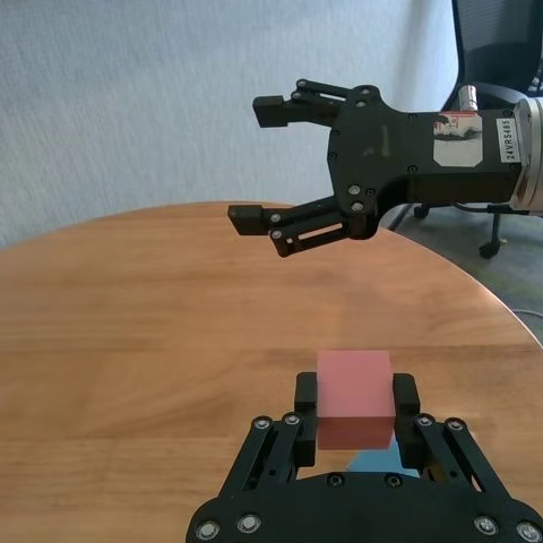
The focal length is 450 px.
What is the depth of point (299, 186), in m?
1.02
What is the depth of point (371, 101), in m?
0.25
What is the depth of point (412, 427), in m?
0.15
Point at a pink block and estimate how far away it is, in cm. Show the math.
Position in the image: (356, 407)
Edge pixels: (355, 351), (355, 448)
Apparent span = 448 - 351 = 97 px
Real span ≈ 3.9 cm
Depth = focal length × real span / apparent span = 450 × 3.9 / 97 = 18.1 cm
